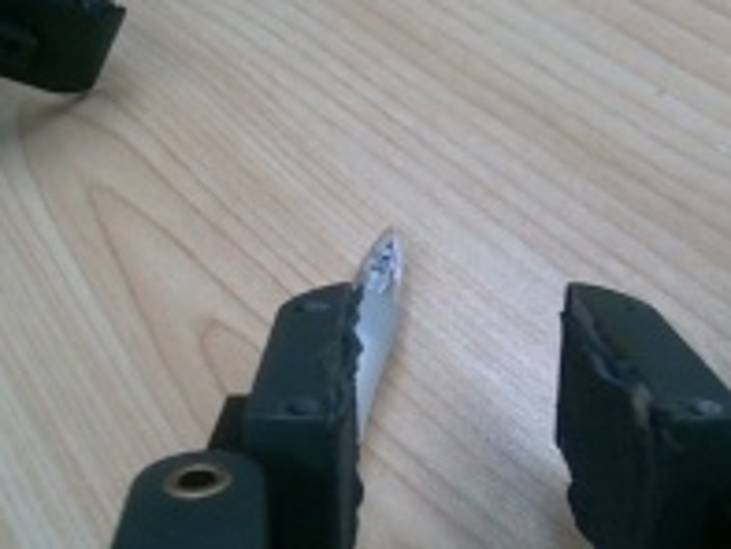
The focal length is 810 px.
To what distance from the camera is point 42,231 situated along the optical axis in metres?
0.17

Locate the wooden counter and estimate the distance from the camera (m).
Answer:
(651, 72), 0.167 m

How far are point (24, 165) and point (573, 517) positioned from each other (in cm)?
14.5

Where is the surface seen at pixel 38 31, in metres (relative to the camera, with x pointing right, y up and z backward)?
(-0.071, 0.053, -0.179)

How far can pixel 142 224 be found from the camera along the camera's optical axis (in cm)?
17.0

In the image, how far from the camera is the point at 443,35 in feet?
0.61

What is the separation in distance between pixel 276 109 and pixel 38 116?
61mm

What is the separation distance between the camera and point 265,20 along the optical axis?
0.667ft

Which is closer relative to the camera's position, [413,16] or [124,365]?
[124,365]

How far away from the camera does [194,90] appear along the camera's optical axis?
19.3cm

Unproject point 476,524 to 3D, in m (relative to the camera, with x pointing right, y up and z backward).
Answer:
(0.017, -0.038, -0.119)

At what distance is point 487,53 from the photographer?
0.590ft

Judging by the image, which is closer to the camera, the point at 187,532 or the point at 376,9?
the point at 187,532

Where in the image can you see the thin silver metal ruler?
(380, 291)

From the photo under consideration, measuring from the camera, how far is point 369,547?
0.396 ft

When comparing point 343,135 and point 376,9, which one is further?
point 376,9

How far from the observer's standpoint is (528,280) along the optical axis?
143 mm

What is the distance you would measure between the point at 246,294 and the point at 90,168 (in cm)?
5.6

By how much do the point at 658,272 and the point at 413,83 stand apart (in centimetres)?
7.0
